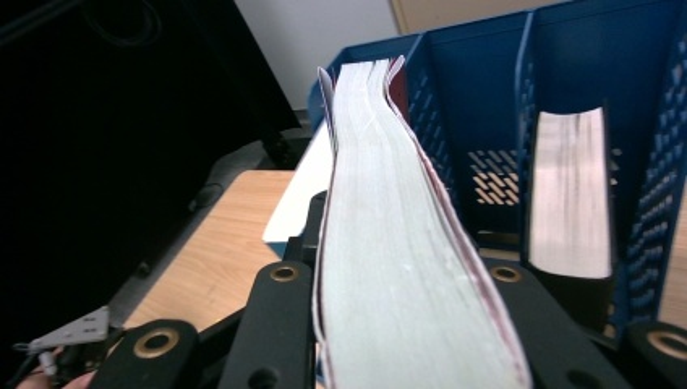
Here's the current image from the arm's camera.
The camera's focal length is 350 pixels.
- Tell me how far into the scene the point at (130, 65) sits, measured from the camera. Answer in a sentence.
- From where the picture was taken, the point at (130, 65) is about 141.7 cm away.
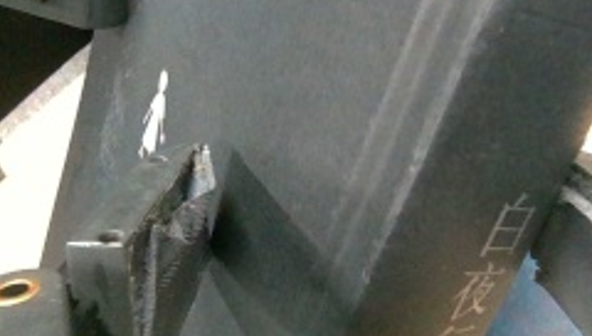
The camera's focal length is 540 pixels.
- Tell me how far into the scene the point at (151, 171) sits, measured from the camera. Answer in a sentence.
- From where the picture was taken, the point at (151, 171) is about 8.3 cm away.
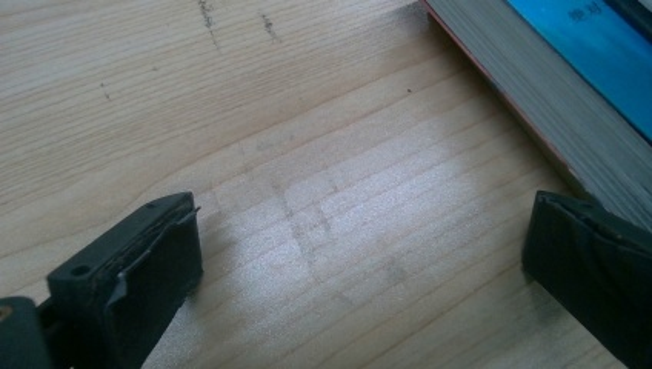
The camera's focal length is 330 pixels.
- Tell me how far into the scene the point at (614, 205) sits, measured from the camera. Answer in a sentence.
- From where the picture was taken, the point at (614, 205) is about 8.1 cm away.
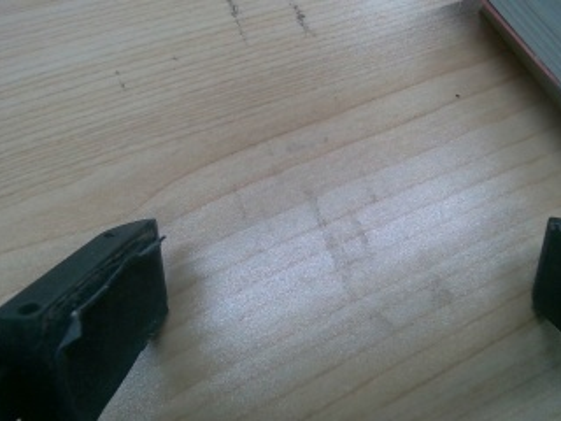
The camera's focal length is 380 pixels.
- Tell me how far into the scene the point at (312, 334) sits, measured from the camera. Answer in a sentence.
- From where the picture was taken, the point at (312, 334) is about 9.4 cm away.
